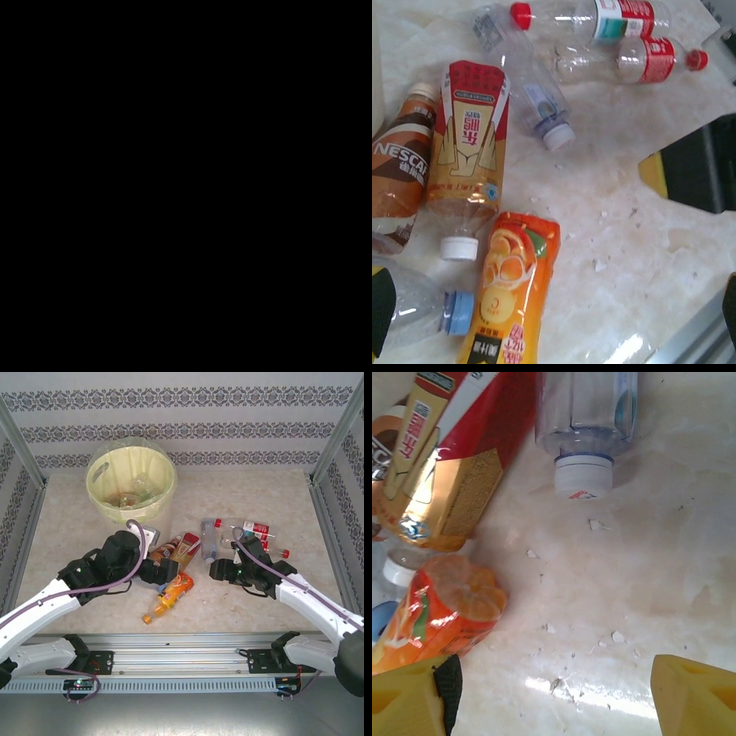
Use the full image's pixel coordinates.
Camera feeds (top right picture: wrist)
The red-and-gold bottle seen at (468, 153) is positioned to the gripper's left.
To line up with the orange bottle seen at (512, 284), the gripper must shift left.
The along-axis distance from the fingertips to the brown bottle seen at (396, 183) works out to 0.156 m.
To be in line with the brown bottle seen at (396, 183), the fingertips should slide 0.126 m to the left.
